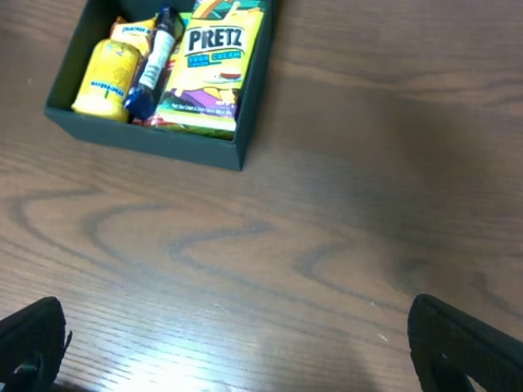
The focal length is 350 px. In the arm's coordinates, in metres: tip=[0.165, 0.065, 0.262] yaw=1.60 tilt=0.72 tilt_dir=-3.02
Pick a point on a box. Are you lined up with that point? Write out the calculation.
Box: pixel (198, 148)
Where the gripper would land, going straight down: (253, 306)
Gap right in the picture ≈ -0.052 m
Gap up in the picture ≈ 0.151 m
Picture right, in the arm's axes = (cos(yaw), sin(yaw)) = (cos(1.60), sin(1.60)) = (-0.029, 1.000)
Picture up, in the arm's axes = (-sin(yaw), cos(yaw)) = (-1.000, -0.029)
Move = gap right × picture right + gap up × picture up = -0.052 × (-0.029, 1.000) + 0.151 × (-1.000, -0.029) = (-0.149, -0.056) m
Target = tip + move = (0.165, 0.065) + (-0.149, -0.056) = (0.016, 0.009) m
Distance to move = √((-0.149)² + (-0.056)²) = 0.159 m
Lined up (within 0.02 m)? 0.159 ≥ 0.02, so no
